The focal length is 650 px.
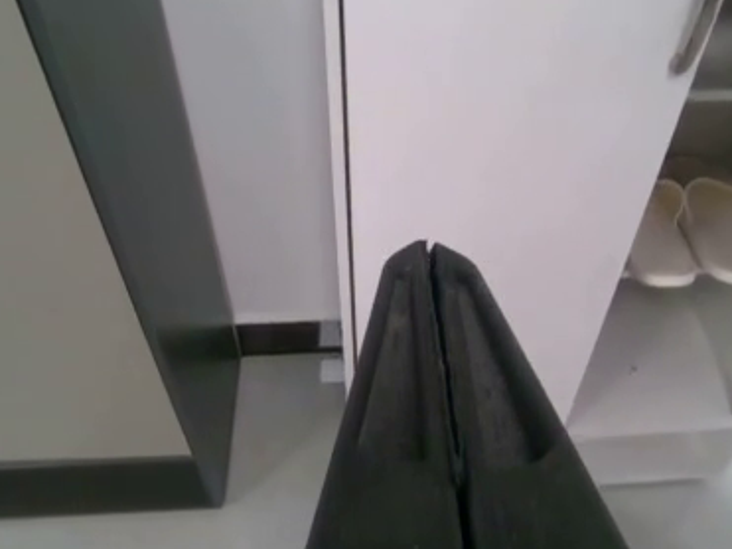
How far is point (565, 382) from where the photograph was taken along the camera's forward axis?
0.663 m

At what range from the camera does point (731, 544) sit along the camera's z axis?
78.4 cm

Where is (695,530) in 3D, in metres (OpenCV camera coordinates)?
(0.421, 0.327, 0.797)

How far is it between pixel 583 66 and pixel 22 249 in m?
0.437

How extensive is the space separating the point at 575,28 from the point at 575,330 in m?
0.297

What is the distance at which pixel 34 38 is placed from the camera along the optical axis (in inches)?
15.56

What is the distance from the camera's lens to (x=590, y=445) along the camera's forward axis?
2.725 ft

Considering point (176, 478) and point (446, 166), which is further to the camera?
point (176, 478)

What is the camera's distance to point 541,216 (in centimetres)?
50.6

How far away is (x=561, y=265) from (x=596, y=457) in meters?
0.395

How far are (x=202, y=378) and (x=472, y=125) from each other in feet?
1.531

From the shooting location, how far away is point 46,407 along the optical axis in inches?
25.71

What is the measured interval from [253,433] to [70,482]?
23.8 cm

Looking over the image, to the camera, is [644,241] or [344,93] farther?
[644,241]

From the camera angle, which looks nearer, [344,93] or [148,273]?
[344,93]

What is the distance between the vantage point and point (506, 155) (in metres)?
0.465

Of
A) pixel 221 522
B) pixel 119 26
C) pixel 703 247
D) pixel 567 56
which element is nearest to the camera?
pixel 567 56

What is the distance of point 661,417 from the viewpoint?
751 mm

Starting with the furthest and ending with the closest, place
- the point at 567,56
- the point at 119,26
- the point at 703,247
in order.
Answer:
the point at 703,247
the point at 119,26
the point at 567,56

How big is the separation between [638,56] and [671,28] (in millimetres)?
25

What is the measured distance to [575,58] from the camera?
41.8 cm

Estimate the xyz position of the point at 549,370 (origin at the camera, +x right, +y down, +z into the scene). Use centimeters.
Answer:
(18.6, 9.7, 64.4)

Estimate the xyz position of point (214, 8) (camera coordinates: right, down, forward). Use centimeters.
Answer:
(-15.1, -26.4, 64.8)
